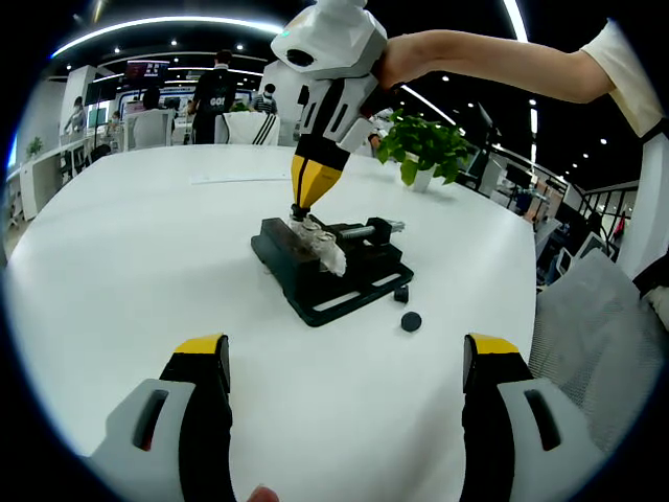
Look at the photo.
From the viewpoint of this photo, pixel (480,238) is 19.3 in away.
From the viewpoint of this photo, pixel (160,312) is 5.0 in away.
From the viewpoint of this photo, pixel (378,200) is 21.0 in away.
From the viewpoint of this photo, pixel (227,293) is 6.7 in away.
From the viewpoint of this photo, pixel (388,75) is 5.5 in away.
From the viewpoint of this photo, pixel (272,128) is 40.1 in away.
